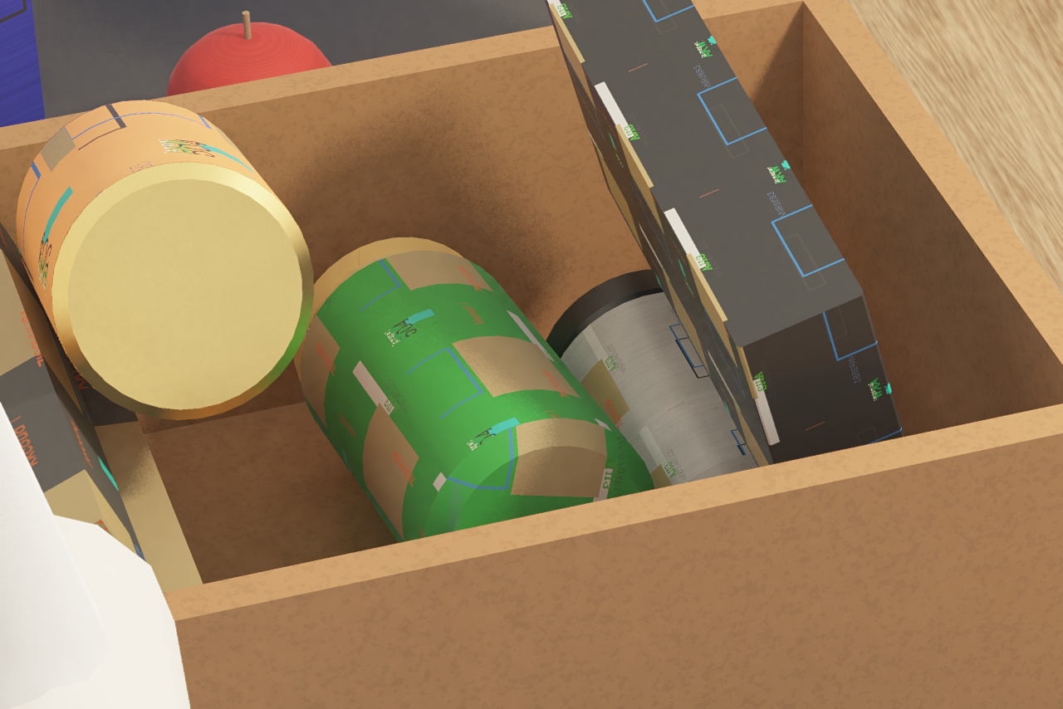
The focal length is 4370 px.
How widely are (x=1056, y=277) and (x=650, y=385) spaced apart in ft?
5.08

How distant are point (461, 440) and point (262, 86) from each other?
6.84 inches

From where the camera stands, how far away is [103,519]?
46.35 inches

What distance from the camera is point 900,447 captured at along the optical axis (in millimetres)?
1205

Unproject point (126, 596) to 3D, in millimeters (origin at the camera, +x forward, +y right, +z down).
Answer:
(1006, -93, 56)

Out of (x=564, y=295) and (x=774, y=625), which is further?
(x=564, y=295)

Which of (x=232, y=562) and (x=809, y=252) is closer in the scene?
(x=809, y=252)

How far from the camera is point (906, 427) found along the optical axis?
4.556 ft

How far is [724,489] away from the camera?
46.94 inches

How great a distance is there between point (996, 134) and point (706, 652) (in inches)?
70.93

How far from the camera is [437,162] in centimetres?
139.9

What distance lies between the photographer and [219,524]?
138.2 cm

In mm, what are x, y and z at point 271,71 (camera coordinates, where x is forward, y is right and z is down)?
(1511, -90, -98)

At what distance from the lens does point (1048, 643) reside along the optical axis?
1.25 m

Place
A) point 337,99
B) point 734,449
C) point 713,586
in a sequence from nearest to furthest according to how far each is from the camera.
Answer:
point 713,586 → point 734,449 → point 337,99

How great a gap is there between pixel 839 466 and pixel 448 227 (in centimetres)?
25.3

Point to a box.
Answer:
(727, 230)

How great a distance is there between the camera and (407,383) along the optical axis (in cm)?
129.3
